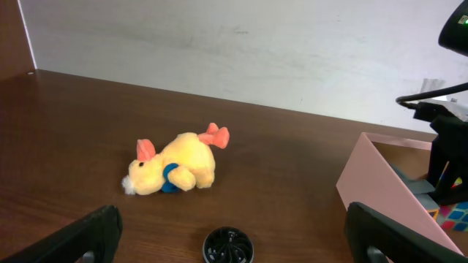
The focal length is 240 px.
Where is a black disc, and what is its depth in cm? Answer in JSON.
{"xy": [228, 247], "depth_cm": 23.7}
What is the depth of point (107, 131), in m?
0.422
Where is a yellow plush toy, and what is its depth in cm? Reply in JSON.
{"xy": [170, 171], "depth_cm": 30.1}
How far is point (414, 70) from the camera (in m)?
0.549
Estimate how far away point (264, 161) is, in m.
0.413
